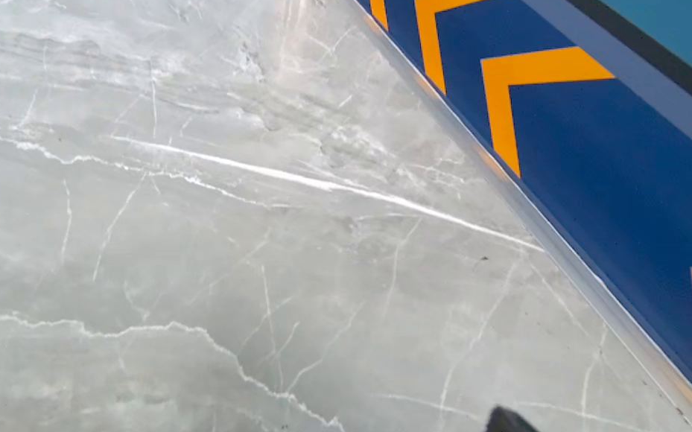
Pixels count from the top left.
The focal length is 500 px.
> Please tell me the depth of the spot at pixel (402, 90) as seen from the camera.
~335 millimetres
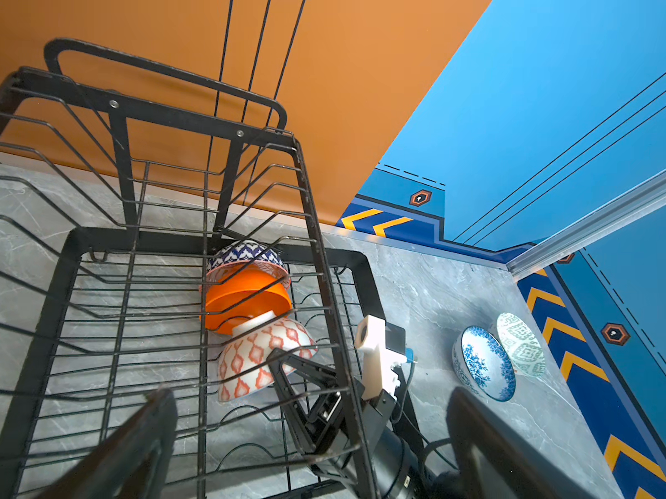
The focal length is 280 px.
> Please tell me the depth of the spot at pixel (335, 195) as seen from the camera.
~553 millimetres
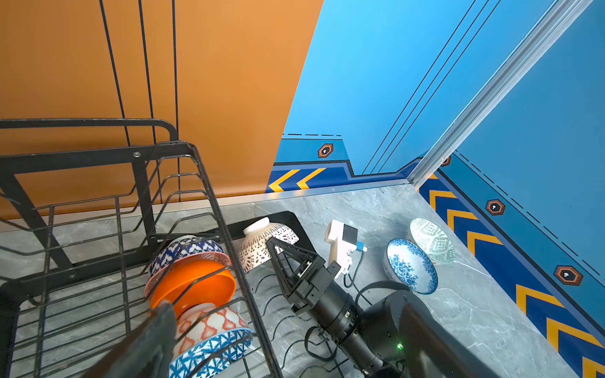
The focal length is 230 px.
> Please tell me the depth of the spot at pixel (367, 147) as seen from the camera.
~657 millimetres
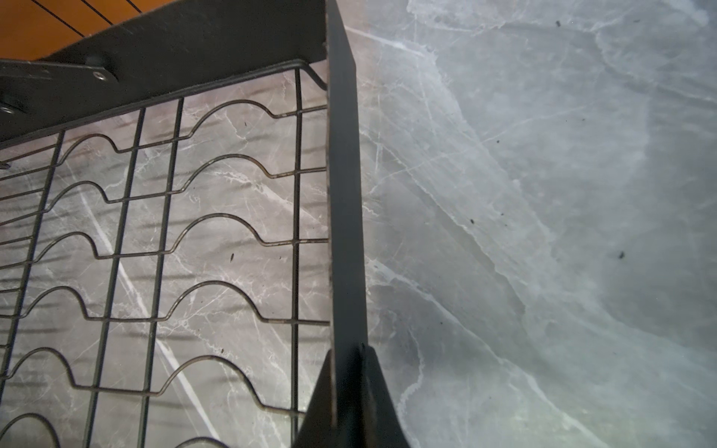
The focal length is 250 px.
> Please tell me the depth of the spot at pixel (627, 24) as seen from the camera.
~129 millimetres
